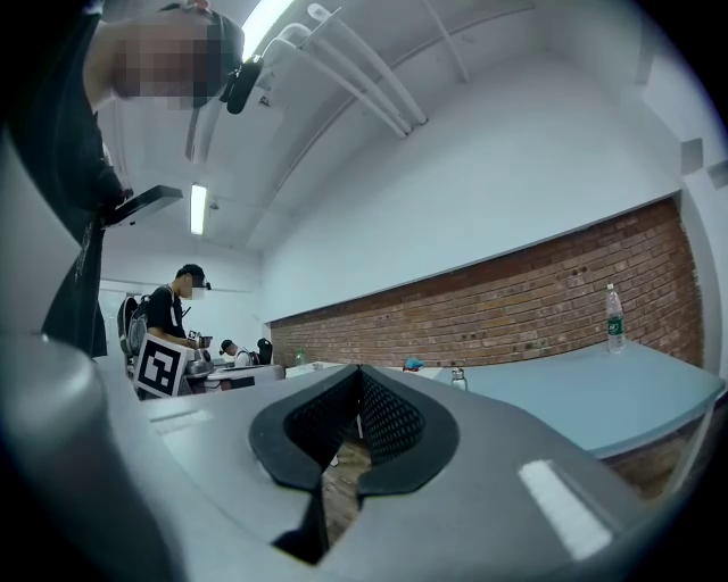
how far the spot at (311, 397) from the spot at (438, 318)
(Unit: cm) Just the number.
123.9

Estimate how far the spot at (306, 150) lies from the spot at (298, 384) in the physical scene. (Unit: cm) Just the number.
226.5

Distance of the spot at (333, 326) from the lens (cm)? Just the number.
194.8

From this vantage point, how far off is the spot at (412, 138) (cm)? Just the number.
118.9

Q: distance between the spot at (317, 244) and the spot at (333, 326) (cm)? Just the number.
101.1

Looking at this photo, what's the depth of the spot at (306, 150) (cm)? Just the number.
156.5

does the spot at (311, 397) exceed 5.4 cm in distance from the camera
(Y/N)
Y.

